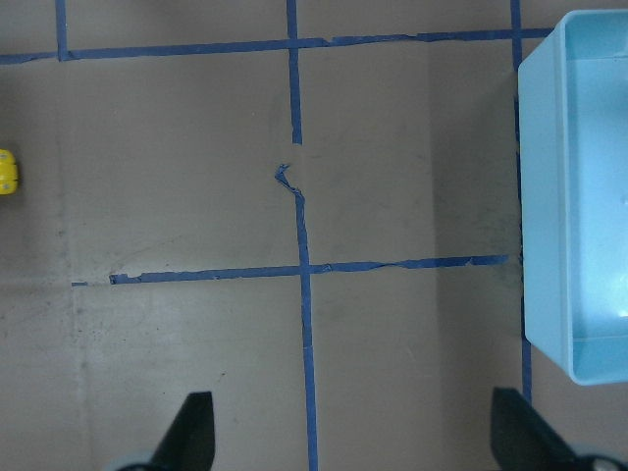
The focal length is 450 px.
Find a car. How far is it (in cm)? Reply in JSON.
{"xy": [7, 161], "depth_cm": 47.2}
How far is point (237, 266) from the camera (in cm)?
49.1
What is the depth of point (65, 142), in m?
0.48
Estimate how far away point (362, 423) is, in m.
0.50
